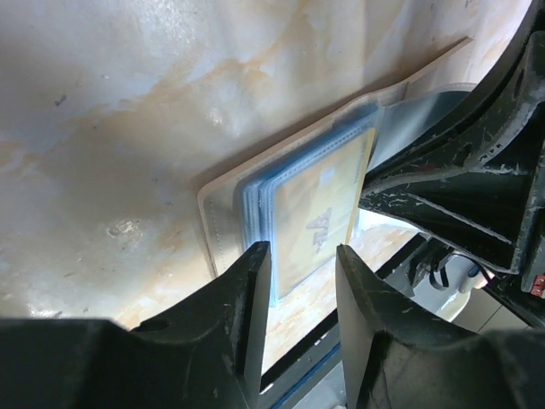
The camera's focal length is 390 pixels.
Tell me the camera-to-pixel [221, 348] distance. 6.5 cm
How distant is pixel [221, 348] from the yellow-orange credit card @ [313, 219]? 10.9 cm
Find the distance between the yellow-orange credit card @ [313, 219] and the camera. 17.0 cm
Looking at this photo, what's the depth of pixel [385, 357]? 5.6 cm
